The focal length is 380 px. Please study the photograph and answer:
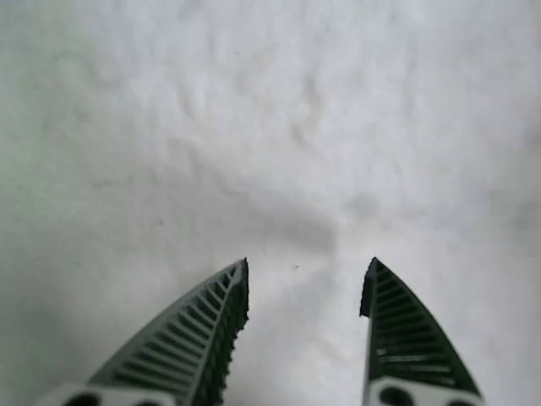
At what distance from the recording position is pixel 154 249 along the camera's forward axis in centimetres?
14.7

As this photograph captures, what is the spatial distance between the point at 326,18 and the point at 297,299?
99mm

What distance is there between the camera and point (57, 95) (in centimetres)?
13.8

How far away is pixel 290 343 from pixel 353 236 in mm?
50

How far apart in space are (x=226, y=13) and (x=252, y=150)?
0.04m

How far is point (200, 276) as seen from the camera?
147mm

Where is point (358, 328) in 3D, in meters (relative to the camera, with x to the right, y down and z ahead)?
(0.033, 0.047, 0.146)

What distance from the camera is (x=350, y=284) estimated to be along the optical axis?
142 mm

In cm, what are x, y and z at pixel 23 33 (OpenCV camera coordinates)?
(-8.7, -6.0, 13.4)

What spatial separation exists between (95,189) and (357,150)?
9.7cm

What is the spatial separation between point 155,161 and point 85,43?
4.6 cm

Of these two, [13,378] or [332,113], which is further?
[13,378]

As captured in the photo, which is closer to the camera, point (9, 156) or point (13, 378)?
point (9, 156)

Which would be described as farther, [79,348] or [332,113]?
[79,348]

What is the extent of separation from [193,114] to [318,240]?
0.06m

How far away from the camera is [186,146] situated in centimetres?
13.7

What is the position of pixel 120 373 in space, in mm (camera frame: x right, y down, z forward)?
(-31, 35, 79)

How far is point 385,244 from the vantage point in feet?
0.45

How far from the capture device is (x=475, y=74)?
123 millimetres

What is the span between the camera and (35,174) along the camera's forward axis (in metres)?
0.14

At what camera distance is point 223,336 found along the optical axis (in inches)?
3.83
